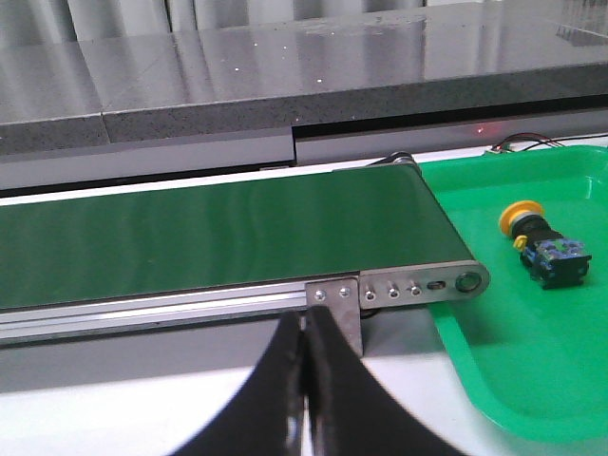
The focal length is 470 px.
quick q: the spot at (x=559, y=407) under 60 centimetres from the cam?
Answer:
Yep.
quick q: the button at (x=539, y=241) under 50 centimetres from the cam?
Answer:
Yep.
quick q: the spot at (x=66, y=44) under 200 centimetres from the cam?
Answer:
Yep.
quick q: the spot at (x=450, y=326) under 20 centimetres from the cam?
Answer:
Nope.
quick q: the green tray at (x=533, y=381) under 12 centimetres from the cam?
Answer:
Nope.
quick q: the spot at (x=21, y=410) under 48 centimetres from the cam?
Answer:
Yep.
